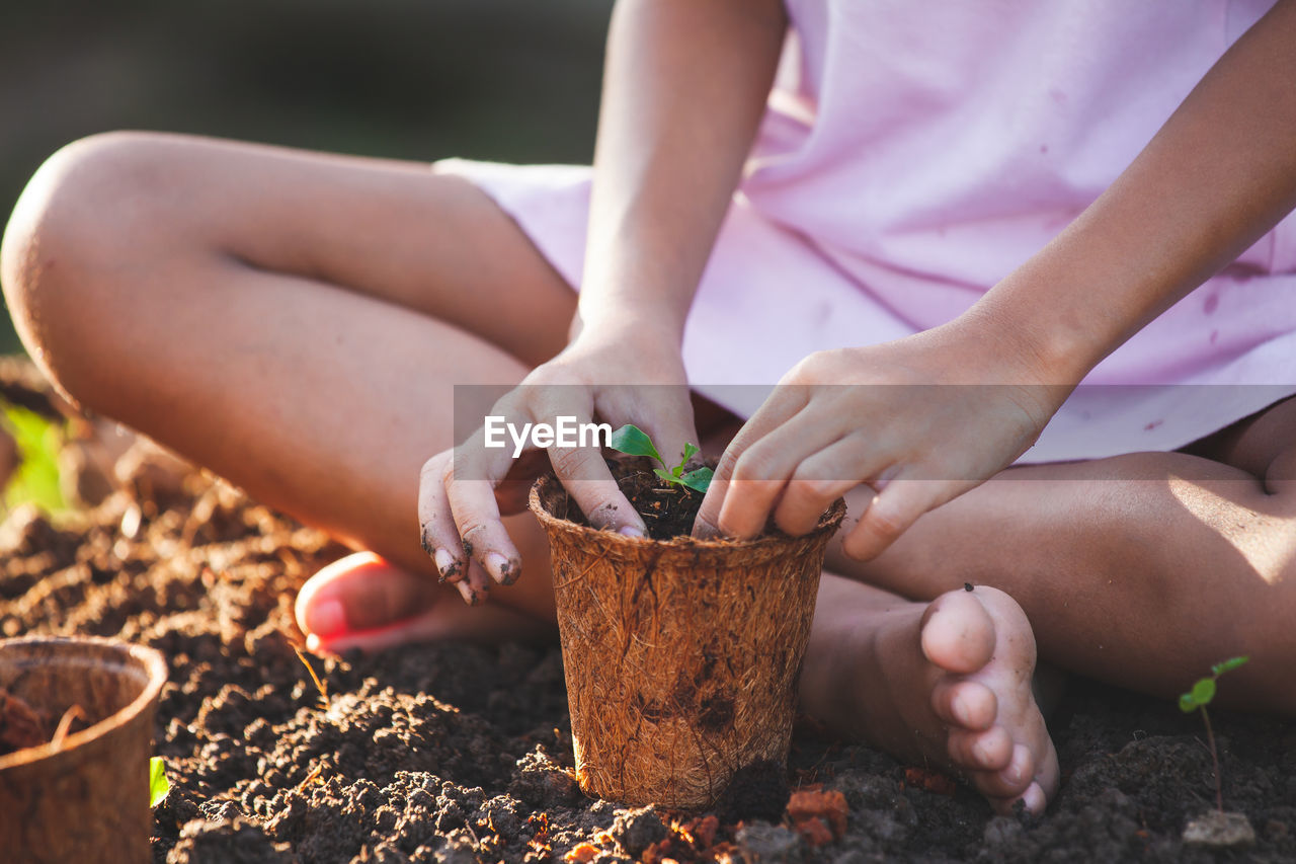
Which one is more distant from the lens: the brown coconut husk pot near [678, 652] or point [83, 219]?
point [83, 219]

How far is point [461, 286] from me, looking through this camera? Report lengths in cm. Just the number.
76.0

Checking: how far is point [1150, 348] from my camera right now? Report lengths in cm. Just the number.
63.5

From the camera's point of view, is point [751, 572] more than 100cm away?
No.

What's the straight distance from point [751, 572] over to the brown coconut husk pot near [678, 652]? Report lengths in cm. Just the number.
3.8

